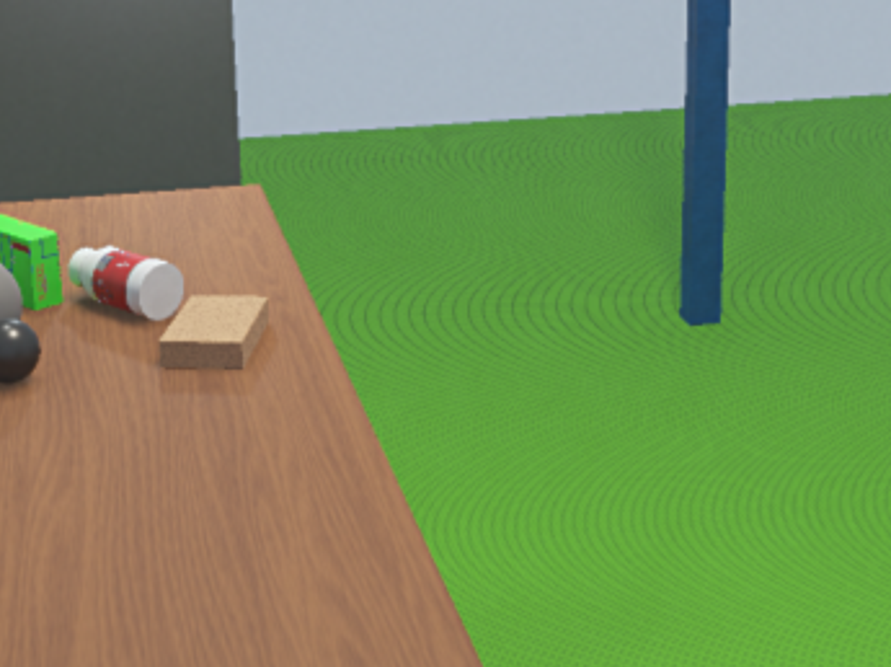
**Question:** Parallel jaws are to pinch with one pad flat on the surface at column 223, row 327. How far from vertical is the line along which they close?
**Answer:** around 0 degrees

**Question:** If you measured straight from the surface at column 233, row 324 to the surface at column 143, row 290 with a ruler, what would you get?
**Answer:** around 0.09 meters

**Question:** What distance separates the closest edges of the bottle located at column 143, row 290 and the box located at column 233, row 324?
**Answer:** around 0.02 meters

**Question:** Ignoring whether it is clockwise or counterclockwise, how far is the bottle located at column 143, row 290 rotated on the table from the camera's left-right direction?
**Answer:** around 40 degrees

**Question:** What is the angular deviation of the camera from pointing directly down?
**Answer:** around 70 degrees

